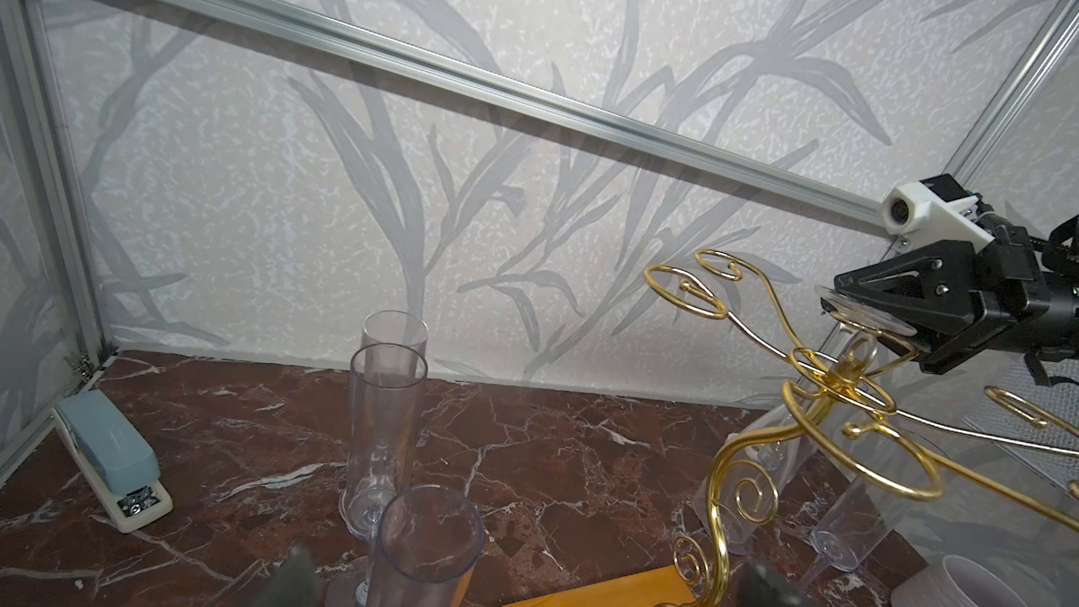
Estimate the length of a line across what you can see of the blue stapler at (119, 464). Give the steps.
Physical size ≈ 14.0 cm
Opposite edges: (76, 395), (154, 520)
Apparent size = √((154 − 76)² + (520 − 395)²) = 147 px
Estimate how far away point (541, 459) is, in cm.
59.3
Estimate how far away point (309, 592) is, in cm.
9.6
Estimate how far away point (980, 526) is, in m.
0.651
